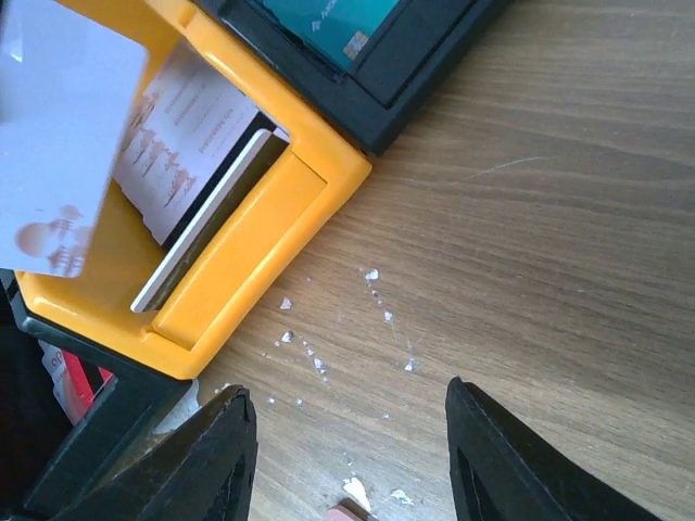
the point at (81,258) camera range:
15.3 cm.
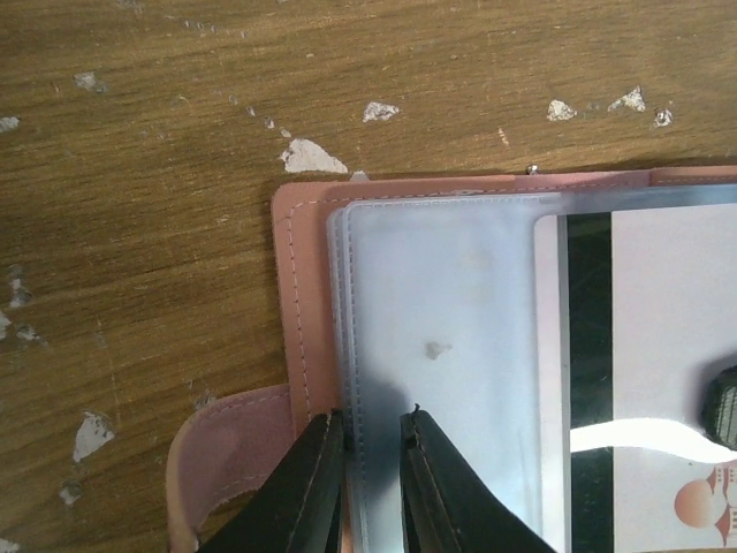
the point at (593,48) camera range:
11.7 cm.
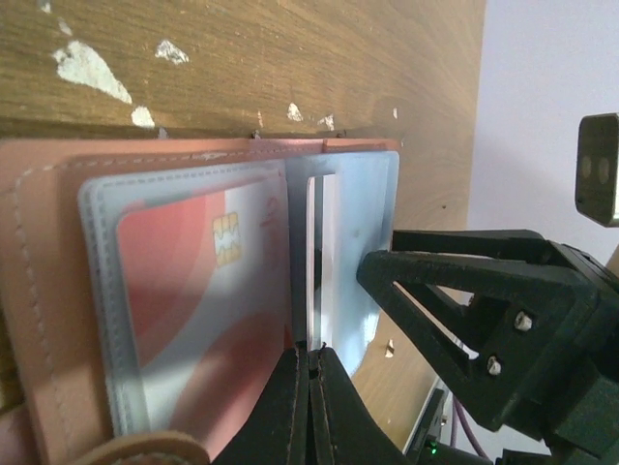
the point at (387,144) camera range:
20.1 cm.
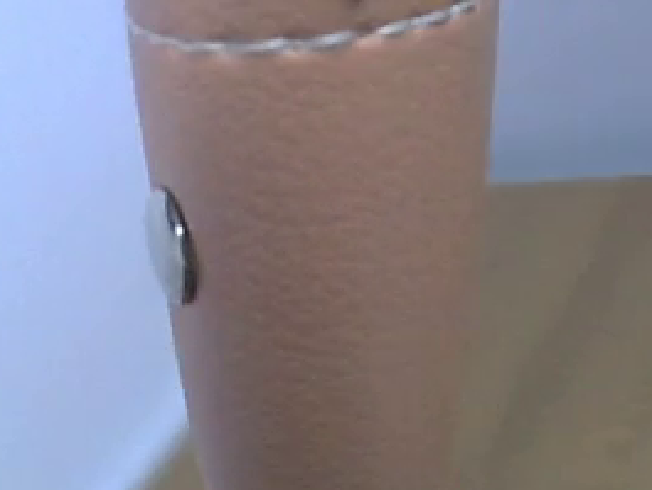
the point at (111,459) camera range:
62.8 cm.
